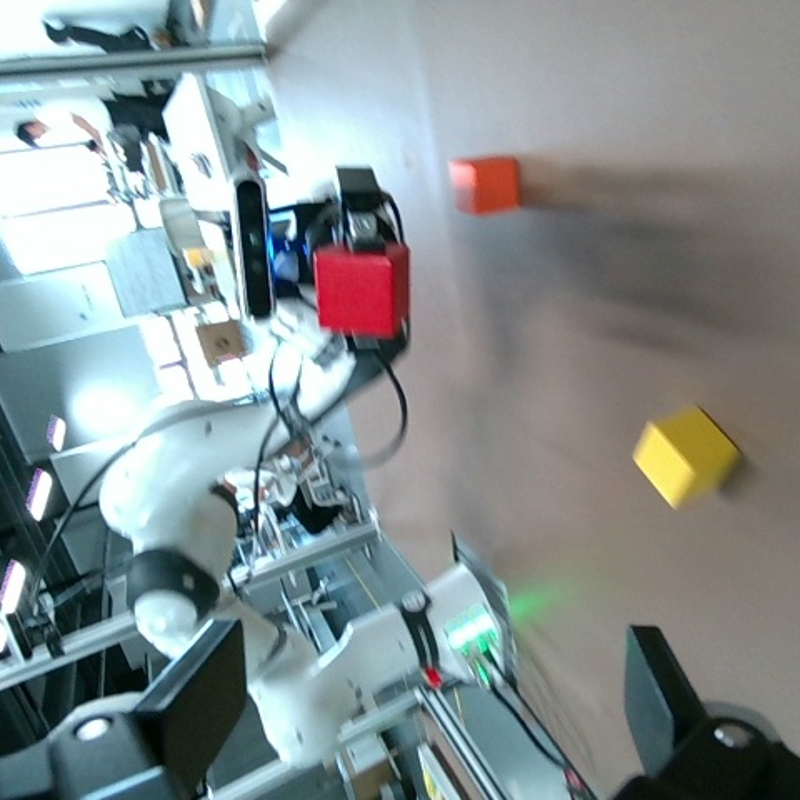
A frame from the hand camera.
**After a horizontal flip of the picture, which one should I tell a viewer is the rightmost, the orange cube near [485, 182] or the red block near [364, 287]?**
The red block.

**From the camera's view, which way should the red block near [364, 287] not be slid if it is meant to get closer to the orange cube near [485, 182] sideways: left or right?**
Left.

